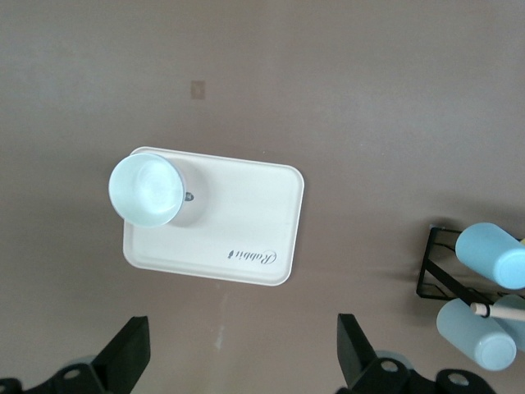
fingertip distance (the cup at column 148, row 194) ... 0.431 m.
